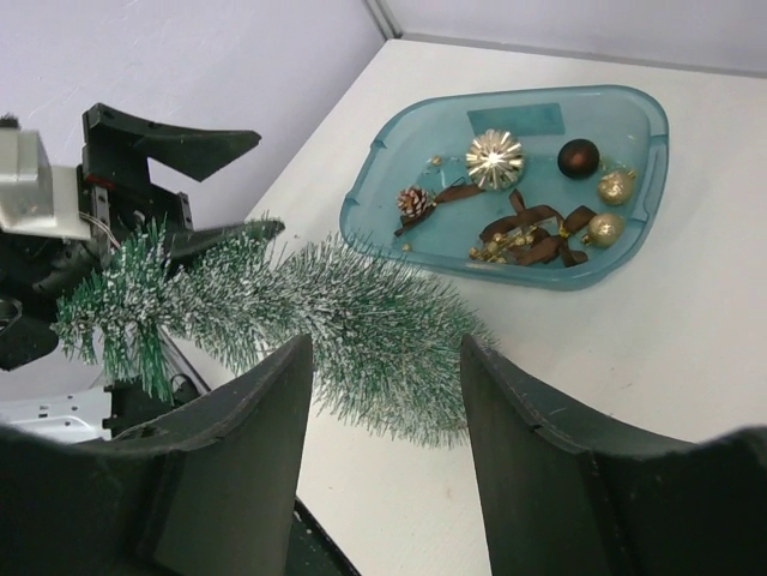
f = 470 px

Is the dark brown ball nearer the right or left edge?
right
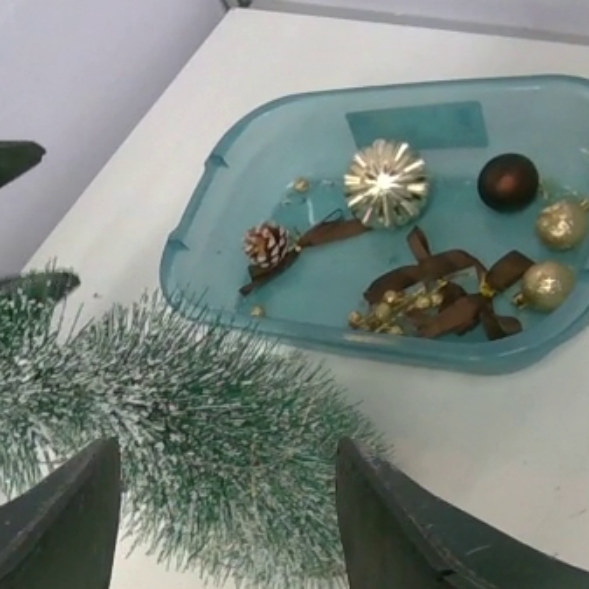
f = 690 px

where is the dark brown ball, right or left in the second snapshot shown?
right
